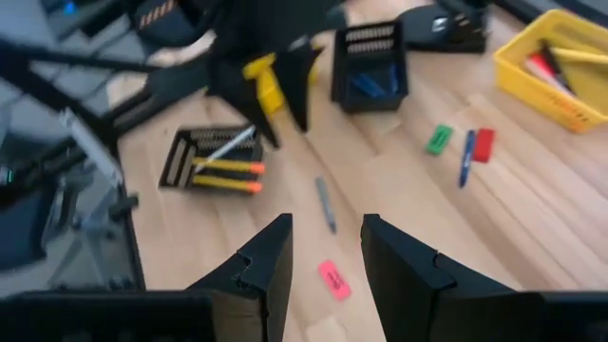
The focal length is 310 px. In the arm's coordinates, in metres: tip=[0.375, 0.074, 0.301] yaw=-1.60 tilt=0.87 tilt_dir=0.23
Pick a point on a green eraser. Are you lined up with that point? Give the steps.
Green eraser: pixel (440, 139)
Going straight down, the gripper lands at: (386, 299)
Error right in the picture ≈ 0.101 m
Error up in the picture ≈ 0.211 m
Picture right, in the arm's axes = (cos(yaw), sin(yaw)) = (cos(-1.60), sin(-1.60)) = (-0.029, -1.000)
Picture up, in the arm's axes = (-sin(yaw), cos(yaw)) = (1.000, -0.029)
Move = error right · picture right + error up · picture up = 0.101 · (-0.029, -1.000) + 0.211 · (1.000, -0.029) = (0.208, -0.107) m
New position = tip + move = (0.375, 0.074) + (0.208, -0.107) = (0.583, -0.033) m
Length of the move = √(0.208² + (-0.107)²) = 0.234 m
Lined up (within 0.02 m)? 0.234 ≥ 0.02, so no
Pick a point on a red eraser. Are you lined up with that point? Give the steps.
Red eraser: pixel (482, 152)
Going straight down, the gripper lands at: (386, 299)
Error right in the picture ≈ 0.149 m
Error up in the picture ≈ 0.180 m
Picture right, in the arm's axes = (cos(yaw), sin(yaw)) = (cos(-1.60), sin(-1.60)) = (-0.029, -1.000)
Picture up, in the arm's axes = (-sin(yaw), cos(yaw)) = (1.000, -0.029)
Move = error right · picture right + error up · picture up = 0.149 · (-0.029, -1.000) + 0.180 · (1.000, -0.029) = (0.176, -0.154) m
New position = tip + move = (0.375, 0.074) + (0.176, -0.154) = (0.551, -0.080) m
Length of the move = √(0.176² + (-0.154)²) = 0.234 m
Lined up (within 0.02 m)? 0.234 ≥ 0.02, so no
